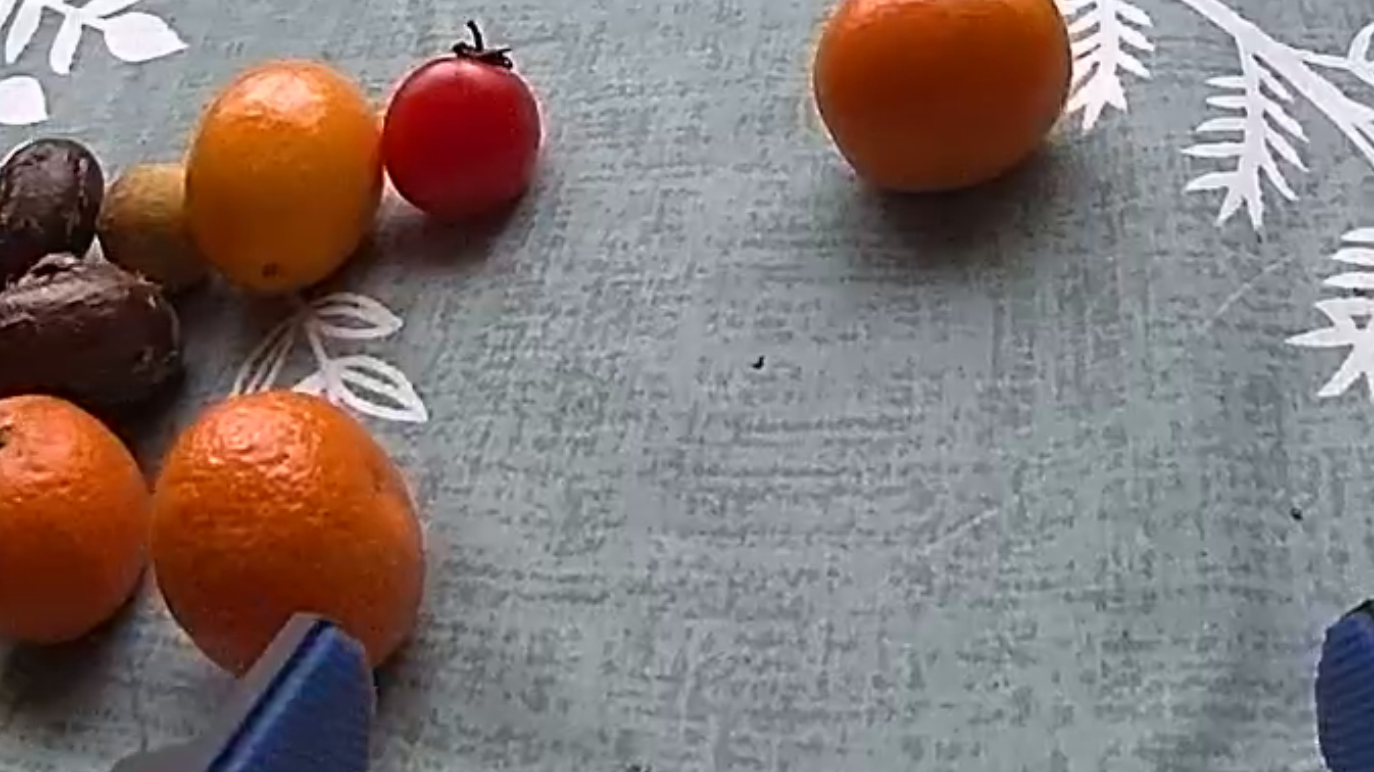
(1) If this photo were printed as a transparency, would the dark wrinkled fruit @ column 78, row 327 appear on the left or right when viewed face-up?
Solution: left
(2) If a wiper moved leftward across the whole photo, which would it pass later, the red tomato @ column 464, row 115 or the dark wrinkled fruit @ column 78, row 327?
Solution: the dark wrinkled fruit
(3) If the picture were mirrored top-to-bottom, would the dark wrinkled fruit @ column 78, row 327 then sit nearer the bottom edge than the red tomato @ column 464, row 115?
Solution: no
